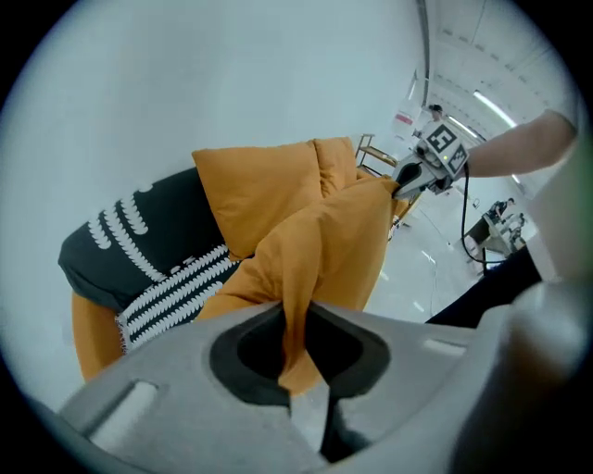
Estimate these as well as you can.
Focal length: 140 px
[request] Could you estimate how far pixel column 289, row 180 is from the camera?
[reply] It's about 514 millimeters away.
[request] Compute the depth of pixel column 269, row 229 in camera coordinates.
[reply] It's about 520 millimeters away.
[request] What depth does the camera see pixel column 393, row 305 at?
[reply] Close to 930 millimeters.
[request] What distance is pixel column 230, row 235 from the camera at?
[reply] That's 466 millimeters.
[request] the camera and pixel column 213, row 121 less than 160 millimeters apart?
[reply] no
